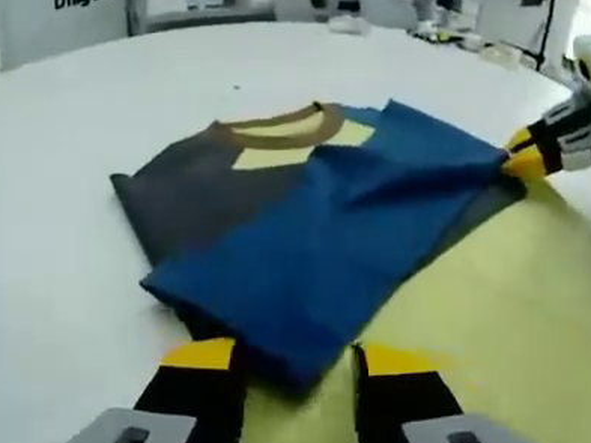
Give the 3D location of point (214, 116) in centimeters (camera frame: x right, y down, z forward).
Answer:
(-8.2, -10.5, 30.2)

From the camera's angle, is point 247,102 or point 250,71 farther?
point 250,71

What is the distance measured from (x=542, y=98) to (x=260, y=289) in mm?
977

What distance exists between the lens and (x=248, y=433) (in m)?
0.103

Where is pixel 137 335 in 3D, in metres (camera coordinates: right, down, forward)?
(-0.073, 0.054, 0.129)

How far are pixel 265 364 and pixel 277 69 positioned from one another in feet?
1.438

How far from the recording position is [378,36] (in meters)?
0.902

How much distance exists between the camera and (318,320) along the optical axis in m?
0.137

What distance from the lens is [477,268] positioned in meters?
0.177

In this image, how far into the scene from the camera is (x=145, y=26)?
1454 millimetres

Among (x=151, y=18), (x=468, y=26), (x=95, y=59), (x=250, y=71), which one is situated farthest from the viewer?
(x=468, y=26)

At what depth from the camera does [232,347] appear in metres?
0.102

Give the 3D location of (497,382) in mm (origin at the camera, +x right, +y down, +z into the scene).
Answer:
(99, 82, 121)

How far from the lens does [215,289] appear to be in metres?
0.137

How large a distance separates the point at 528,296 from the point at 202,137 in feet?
0.906

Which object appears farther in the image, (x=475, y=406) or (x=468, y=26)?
(x=468, y=26)

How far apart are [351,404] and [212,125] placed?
0.814 feet

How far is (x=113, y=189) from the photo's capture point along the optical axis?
204 mm

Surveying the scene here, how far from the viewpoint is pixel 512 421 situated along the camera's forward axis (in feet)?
0.339

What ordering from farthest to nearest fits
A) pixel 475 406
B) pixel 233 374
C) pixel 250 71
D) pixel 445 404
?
pixel 250 71 → pixel 475 406 → pixel 233 374 → pixel 445 404

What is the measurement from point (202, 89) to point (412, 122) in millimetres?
255

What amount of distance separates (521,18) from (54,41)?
599.2 cm

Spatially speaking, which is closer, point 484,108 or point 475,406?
point 475,406
